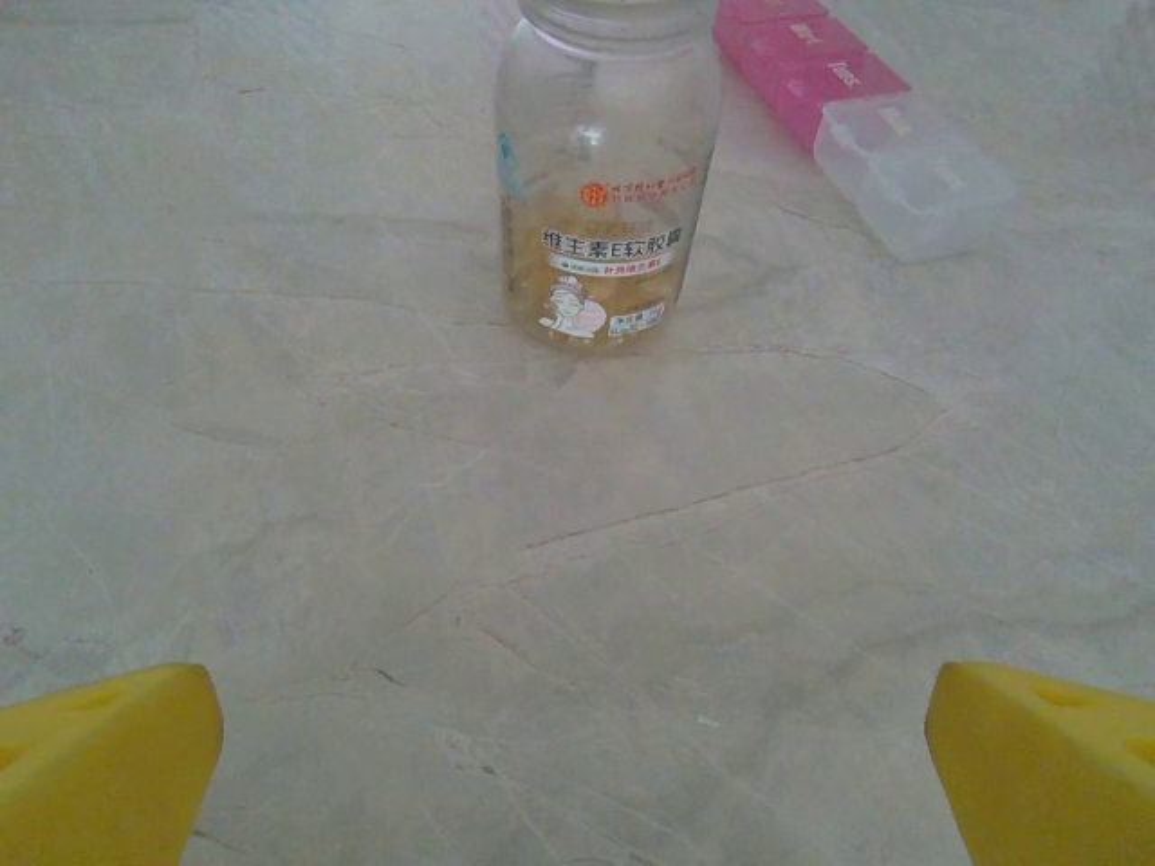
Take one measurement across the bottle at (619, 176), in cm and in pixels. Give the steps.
True size ≈ 4.7 cm
Opposite edges: (500, 176), (706, 176)
Size in pixels = 706 - 500 = 206 px
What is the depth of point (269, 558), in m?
0.155
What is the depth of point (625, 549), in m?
0.161
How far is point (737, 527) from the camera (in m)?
0.165
